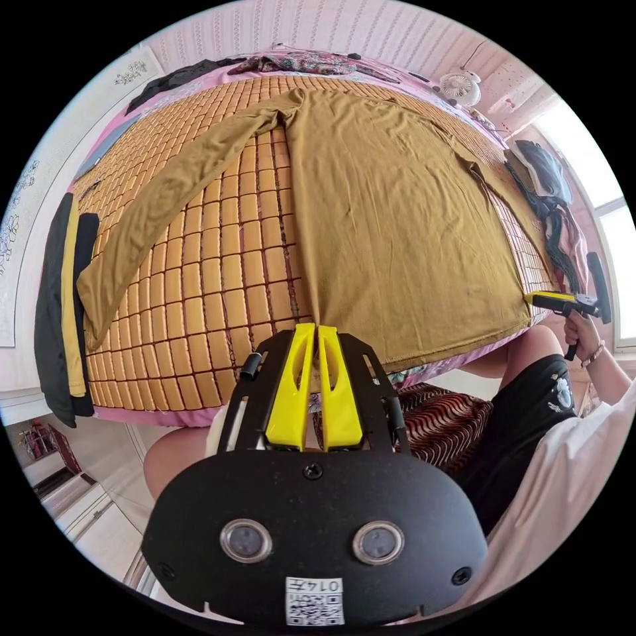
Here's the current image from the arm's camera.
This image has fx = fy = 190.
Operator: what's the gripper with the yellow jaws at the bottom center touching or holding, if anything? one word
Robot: shirt
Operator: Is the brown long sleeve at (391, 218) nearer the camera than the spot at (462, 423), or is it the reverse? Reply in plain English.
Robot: Going with the brown long sleeve at (391, 218).
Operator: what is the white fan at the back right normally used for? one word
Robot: cooling
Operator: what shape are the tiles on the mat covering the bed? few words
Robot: small rounded rectangles
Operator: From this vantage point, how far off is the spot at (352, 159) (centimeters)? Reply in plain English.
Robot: Approximately 20.0 cm.
